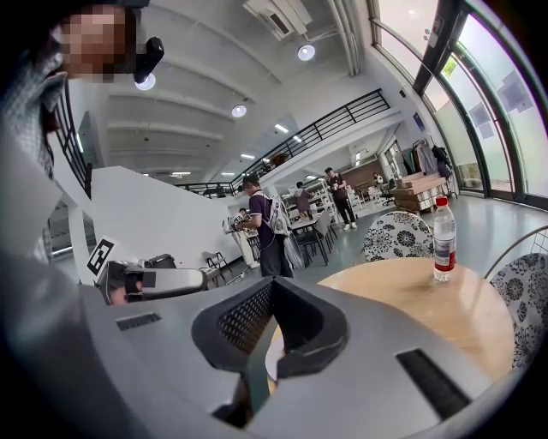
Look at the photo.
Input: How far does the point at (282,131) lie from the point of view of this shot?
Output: around 443.2 cm
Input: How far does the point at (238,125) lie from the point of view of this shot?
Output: around 453.3 cm
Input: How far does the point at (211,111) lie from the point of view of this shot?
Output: around 362.1 cm
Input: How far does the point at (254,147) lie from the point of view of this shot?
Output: around 502.2 cm
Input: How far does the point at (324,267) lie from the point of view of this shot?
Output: around 179.4 cm
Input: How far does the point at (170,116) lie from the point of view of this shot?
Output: around 301.7 cm
